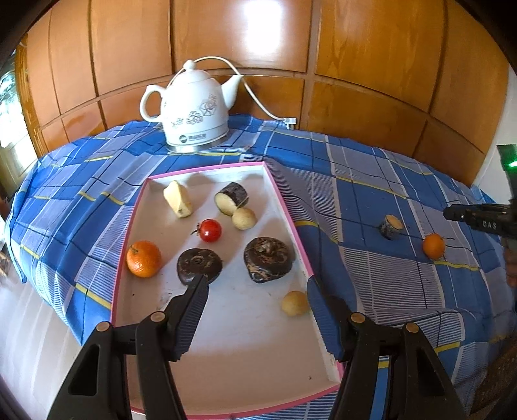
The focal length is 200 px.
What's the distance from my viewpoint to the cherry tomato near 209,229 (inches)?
8.3 in
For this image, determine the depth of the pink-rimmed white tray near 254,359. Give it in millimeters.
143 mm
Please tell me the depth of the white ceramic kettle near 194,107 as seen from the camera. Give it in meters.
0.317 m
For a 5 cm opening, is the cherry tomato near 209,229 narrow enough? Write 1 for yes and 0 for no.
1
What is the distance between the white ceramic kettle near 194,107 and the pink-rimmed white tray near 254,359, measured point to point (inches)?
15.8 in
